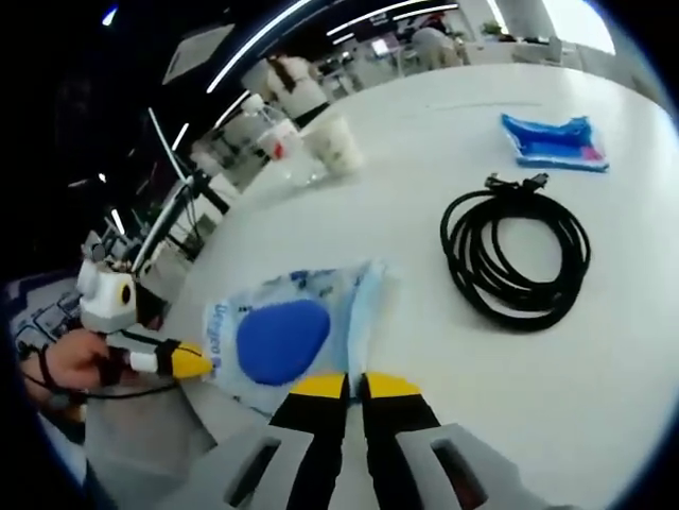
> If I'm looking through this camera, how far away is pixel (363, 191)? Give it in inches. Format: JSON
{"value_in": 10.0}
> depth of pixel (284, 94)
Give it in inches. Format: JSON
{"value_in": 58.3}
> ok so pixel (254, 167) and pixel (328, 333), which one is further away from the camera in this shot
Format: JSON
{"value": "pixel (254, 167)"}
